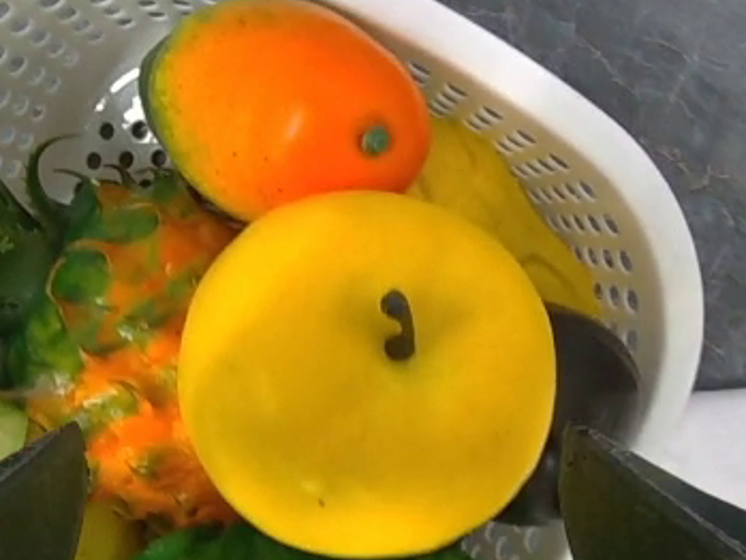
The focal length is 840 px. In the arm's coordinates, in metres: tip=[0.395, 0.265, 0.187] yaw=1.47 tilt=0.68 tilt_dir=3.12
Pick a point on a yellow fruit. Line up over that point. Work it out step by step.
Yellow fruit: pixel (366, 358)
Where the gripper would land: (322, 443)
Gap right in the picture ~ 0.008 m
Gap up in the picture ~ 0.015 m
Picture right, in the arm's axes = (cos(yaw), sin(yaw)) = (cos(1.47), sin(1.47)) = (0.101, 0.995)
Picture up, in the arm's axes = (-sin(yaw), cos(yaw)) = (-0.995, 0.101)
Move = gap right * picture right + gap up * picture up = 0.008 * (0.101, 0.995) + 0.015 * (-0.995, 0.101) = (-0.014, 0.009) m
New position = tip + move = (0.395, 0.265) + (-0.014, 0.009) = (0.381, 0.274) m
Length of the move = sqrt((-0.014)**2 + 0.009**2) = 0.017 m
Already lined up (within 0.02 m)? 0.017 < 0.02, so yes
